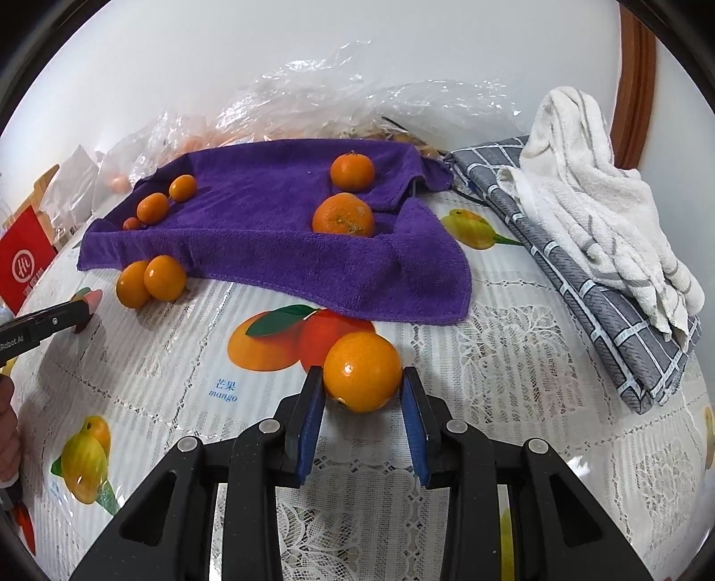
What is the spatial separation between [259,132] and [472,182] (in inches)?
11.39

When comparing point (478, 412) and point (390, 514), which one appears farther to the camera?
point (478, 412)

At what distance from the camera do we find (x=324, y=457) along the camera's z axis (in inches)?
4.17

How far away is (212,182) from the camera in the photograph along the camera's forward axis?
0.946 ft

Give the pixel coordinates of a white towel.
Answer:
(595, 197)

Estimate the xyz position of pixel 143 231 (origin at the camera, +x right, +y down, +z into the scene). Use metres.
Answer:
(-0.177, -0.058, 0.164)

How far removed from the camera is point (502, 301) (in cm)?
16.6

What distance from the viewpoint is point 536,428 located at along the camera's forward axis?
0.109 meters

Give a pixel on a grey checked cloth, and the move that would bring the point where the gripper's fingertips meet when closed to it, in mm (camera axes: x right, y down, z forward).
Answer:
[595,286], offset (154, -48, 5)

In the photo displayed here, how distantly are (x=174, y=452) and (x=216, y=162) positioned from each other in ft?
1.219

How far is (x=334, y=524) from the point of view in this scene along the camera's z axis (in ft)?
0.282

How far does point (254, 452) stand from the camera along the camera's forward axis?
64mm

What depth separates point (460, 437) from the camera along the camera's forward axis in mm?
71

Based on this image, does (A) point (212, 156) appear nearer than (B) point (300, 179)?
No

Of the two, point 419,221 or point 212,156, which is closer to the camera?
point 419,221

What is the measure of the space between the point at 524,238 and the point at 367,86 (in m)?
0.275

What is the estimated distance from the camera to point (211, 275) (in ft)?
0.574

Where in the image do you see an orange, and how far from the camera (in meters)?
(363, 371), 0.101 meters

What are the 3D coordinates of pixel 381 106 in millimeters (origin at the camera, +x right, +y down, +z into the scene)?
(22, -225, 255)

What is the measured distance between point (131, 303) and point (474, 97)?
385mm
